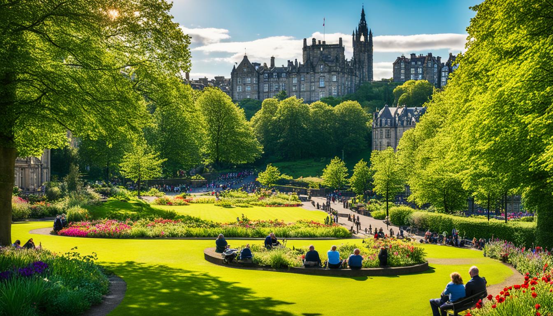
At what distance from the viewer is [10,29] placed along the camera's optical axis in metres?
16.8

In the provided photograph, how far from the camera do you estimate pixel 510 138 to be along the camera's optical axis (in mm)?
21578

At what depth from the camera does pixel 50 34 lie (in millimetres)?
18969

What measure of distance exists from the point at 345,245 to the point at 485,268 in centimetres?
630

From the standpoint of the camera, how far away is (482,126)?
75.6ft

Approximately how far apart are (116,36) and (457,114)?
20.4 metres

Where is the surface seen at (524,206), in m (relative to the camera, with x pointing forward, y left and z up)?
(29.75, -15.06, -2.93)

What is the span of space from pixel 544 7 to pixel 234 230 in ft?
67.6

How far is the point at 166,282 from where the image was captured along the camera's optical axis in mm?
16219

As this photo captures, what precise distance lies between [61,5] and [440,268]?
742 inches

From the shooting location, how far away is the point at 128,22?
24.6 meters

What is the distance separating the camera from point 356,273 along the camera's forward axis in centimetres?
1908

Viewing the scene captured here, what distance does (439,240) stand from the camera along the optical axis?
36.2 m

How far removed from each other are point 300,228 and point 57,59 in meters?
19.7

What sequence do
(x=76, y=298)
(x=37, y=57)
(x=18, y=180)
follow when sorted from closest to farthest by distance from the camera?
1. (x=76, y=298)
2. (x=37, y=57)
3. (x=18, y=180)

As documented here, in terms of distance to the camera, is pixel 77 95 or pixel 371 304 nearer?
pixel 371 304

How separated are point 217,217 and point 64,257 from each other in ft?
84.6

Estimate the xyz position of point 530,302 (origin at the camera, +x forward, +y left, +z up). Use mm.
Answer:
(10828, -5610, -3185)

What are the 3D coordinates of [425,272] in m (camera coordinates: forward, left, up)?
(20.66, -6.27, -4.81)

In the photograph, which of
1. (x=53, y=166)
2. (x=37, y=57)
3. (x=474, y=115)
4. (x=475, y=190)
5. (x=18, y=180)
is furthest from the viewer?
(x=53, y=166)

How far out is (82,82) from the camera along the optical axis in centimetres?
1959

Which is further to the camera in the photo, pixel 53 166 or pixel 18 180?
pixel 53 166

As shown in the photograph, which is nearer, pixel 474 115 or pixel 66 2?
pixel 66 2
